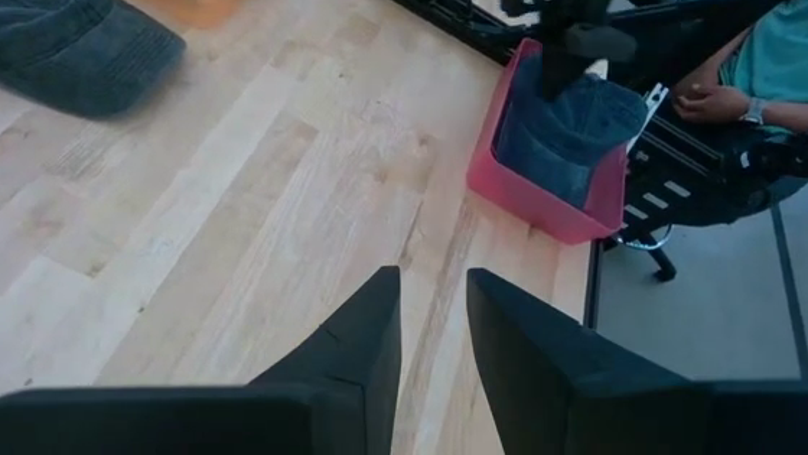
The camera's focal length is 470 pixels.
**On which side, left or right, of the fingers is the stitched brim at [94, 80]?**
left

**Report the distance the stitched brim at [94, 80] lies ahead of the fingertips along the gripper's heading.**
34.4 centimetres

**Homework: given the wrist camera view, must the robot's hand move up or down to point directly at the stitched brim at [94, 80]?**
up

